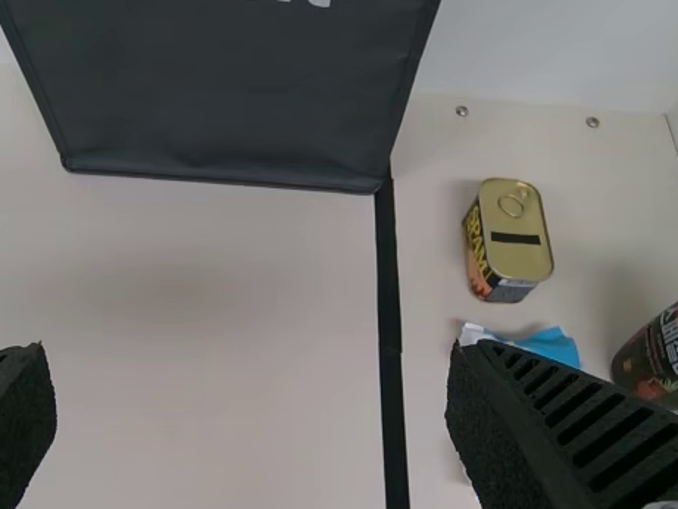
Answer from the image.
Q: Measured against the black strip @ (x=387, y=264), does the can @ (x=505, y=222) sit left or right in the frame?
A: right
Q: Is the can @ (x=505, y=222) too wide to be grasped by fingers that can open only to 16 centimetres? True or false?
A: false
